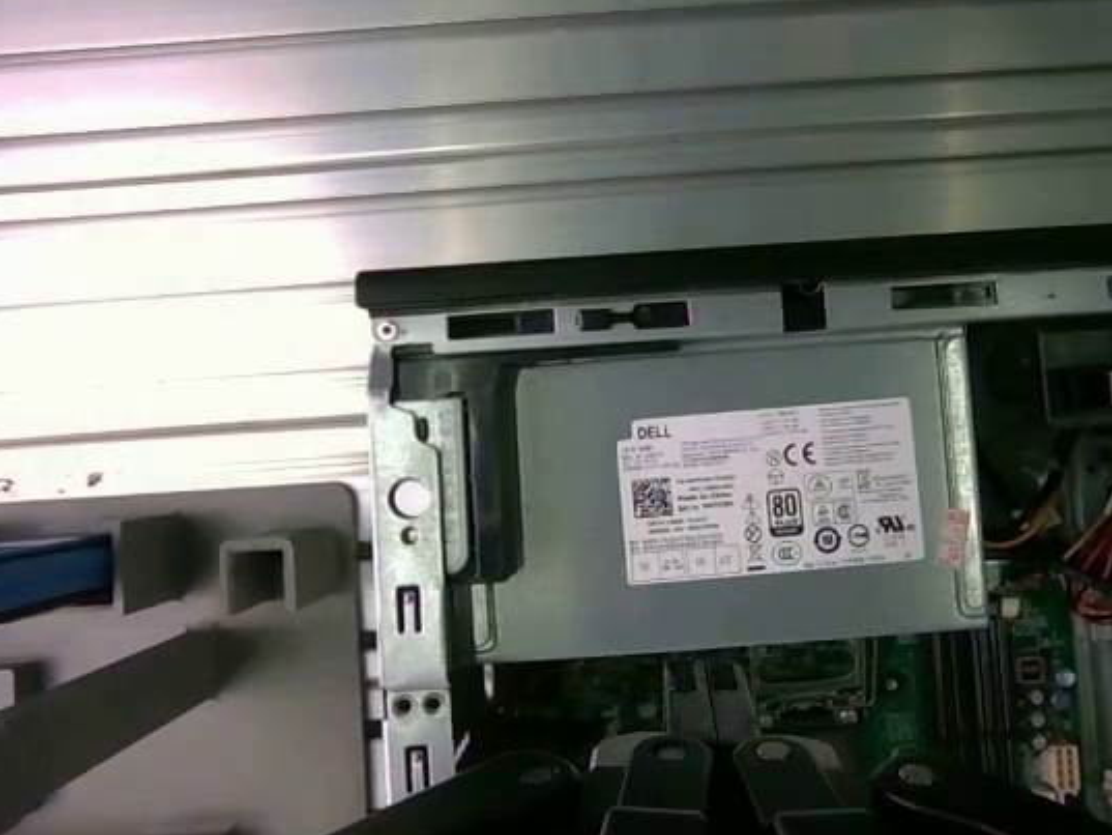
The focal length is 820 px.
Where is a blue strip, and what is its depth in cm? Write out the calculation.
Pixel: (32, 579)
Endpoints: (46, 541), (53, 609)
Size in pixels = √((53 − 46)² + (609 − 541)²) = 68 px
True size ≈ 2.5 cm
Depth = focal length × true size ÷ size in pixels = 820 × 2.5 ÷ 68 = 30.1 cm
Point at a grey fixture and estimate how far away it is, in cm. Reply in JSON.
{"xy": [218, 688], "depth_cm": 35.9}
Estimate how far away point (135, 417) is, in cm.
37.3
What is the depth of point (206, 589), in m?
0.363
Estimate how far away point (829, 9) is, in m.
0.384
